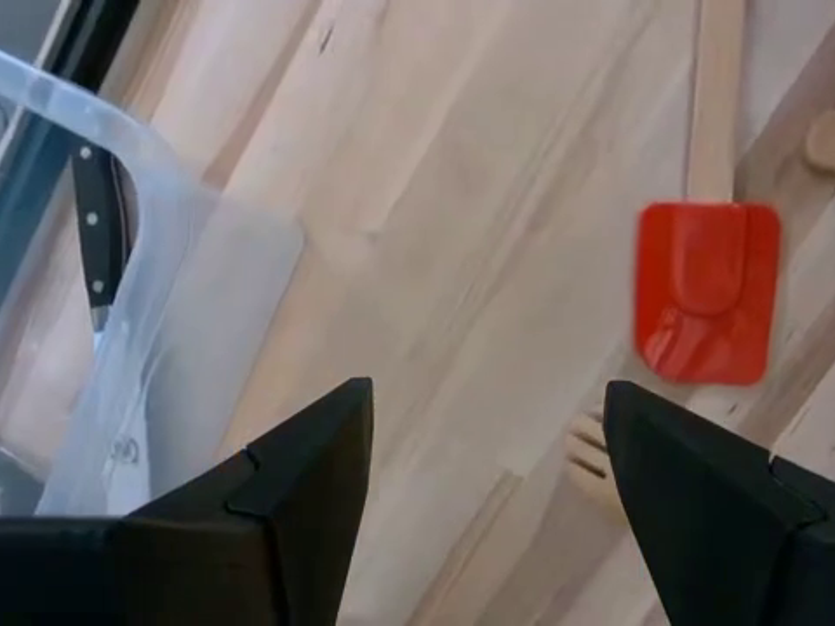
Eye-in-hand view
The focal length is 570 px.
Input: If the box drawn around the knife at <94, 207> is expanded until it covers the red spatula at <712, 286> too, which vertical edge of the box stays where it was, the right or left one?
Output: Left
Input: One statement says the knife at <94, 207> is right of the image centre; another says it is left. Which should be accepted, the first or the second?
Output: The second
